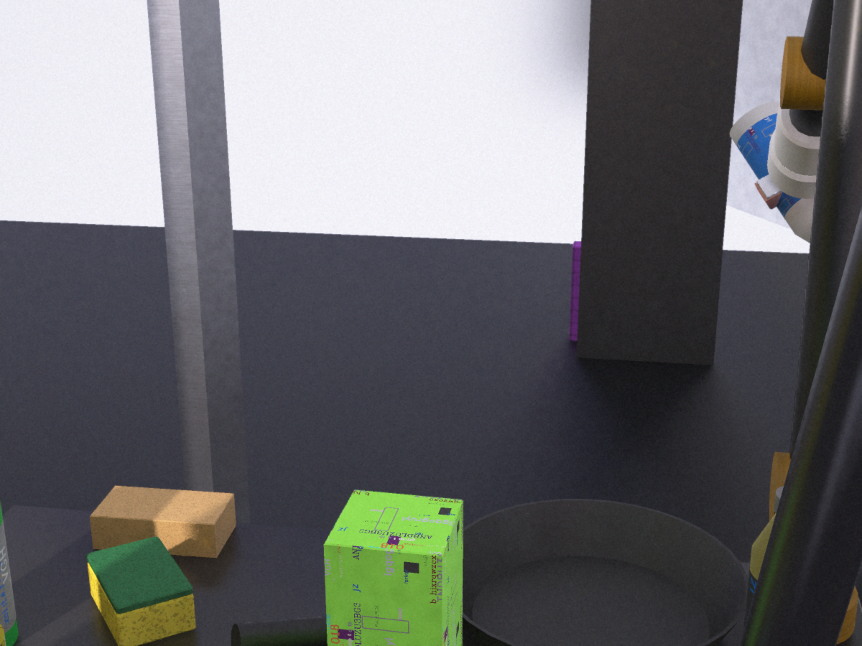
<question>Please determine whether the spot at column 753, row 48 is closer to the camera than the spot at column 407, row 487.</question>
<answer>nope</answer>
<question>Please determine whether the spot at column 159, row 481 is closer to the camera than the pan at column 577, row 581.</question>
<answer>nope</answer>
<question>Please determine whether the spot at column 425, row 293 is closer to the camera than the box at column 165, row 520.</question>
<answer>nope</answer>
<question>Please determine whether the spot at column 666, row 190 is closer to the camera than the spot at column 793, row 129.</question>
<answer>nope</answer>
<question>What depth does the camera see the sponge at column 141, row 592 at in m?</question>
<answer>about 0.94m</answer>
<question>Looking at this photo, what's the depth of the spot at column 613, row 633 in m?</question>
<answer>about 0.94m</answer>
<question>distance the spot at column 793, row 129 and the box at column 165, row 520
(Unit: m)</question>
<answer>about 0.65m</answer>
